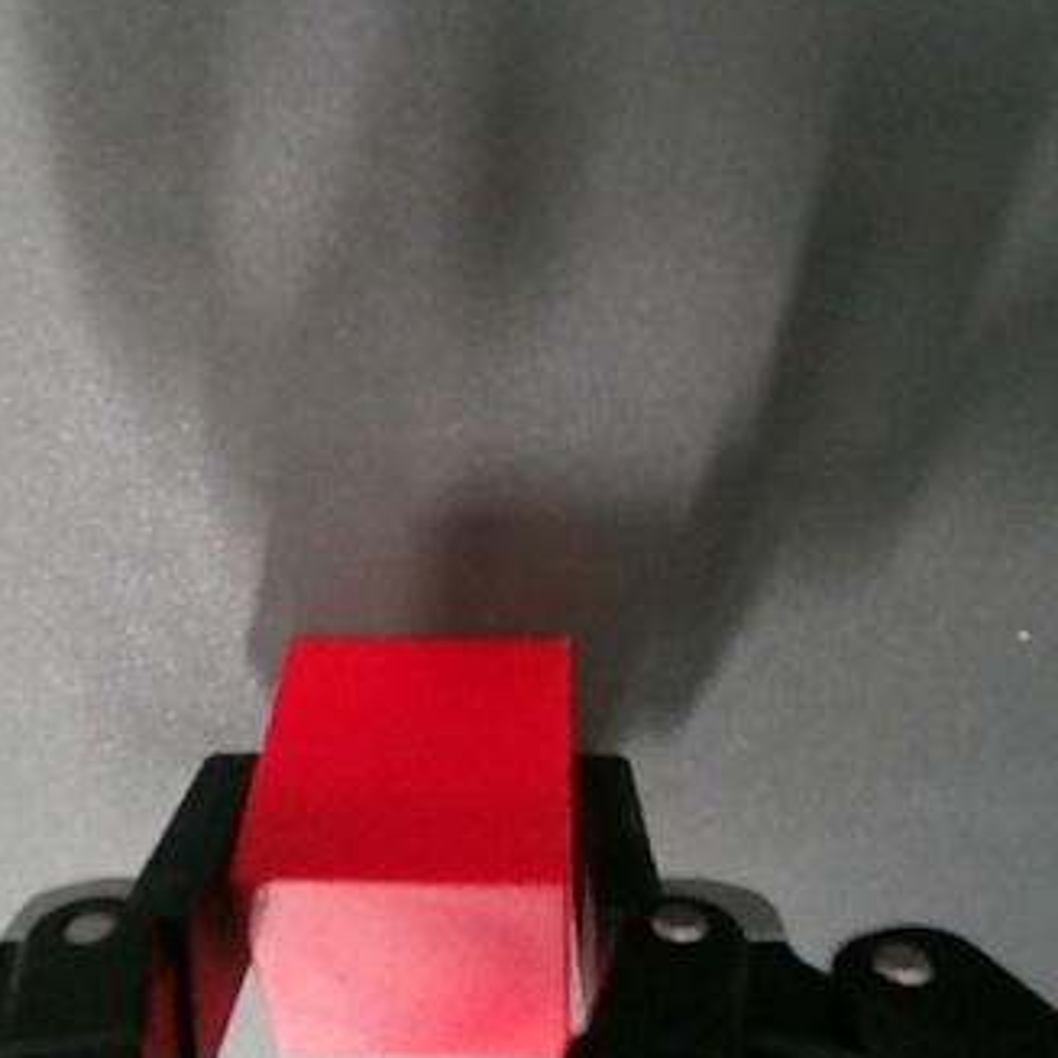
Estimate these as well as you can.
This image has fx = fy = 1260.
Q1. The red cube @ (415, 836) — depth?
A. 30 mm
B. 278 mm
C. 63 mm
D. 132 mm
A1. D

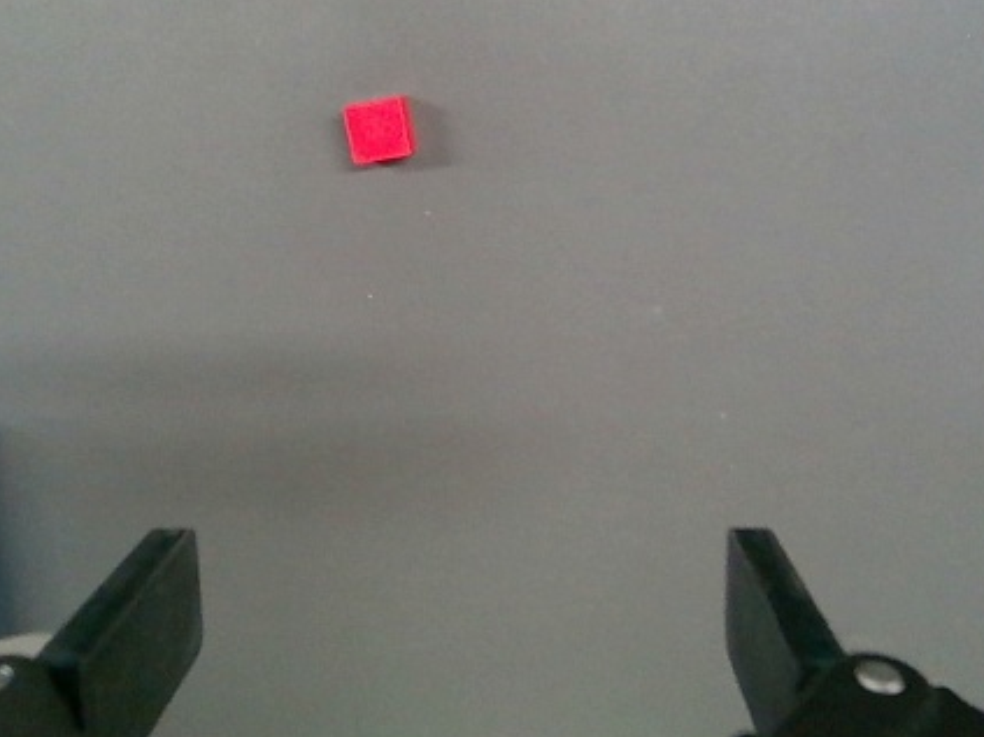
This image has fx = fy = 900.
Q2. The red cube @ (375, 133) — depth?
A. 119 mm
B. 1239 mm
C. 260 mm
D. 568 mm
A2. D

